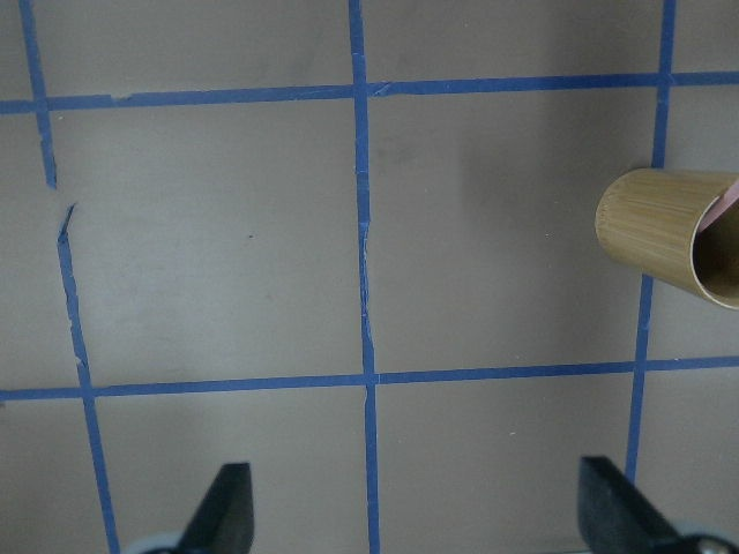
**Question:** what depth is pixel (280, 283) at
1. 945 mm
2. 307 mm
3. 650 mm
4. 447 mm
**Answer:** 4. 447 mm

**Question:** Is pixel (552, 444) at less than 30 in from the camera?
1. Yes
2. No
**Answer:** 1. Yes

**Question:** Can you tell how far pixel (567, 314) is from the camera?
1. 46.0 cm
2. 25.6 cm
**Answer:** 1. 46.0 cm

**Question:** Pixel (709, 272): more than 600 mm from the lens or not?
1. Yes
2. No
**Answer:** 2. No

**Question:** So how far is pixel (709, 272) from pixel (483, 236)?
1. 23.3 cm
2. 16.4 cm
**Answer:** 2. 16.4 cm

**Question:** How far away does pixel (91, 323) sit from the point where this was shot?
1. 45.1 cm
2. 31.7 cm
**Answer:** 1. 45.1 cm

